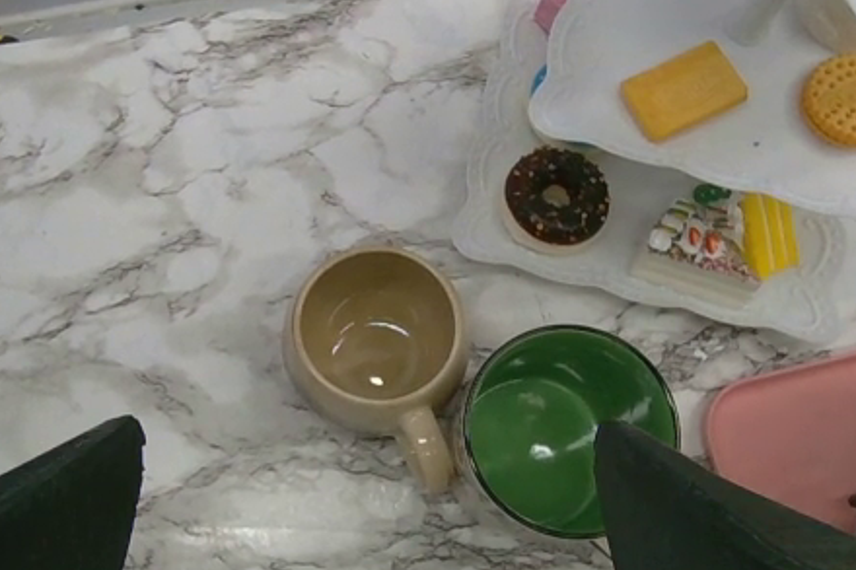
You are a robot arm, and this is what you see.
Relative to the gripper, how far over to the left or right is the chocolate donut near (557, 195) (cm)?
10.5 to the right
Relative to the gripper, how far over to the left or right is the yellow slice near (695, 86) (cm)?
15.2 to the right
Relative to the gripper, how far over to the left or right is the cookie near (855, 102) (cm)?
23.0 to the right
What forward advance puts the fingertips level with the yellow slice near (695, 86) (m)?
0.255
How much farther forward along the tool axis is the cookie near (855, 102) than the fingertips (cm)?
24.7
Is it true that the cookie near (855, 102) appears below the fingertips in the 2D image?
No
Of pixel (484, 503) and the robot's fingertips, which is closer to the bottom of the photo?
Pixel (484, 503)
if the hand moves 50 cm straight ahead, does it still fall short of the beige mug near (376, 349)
No
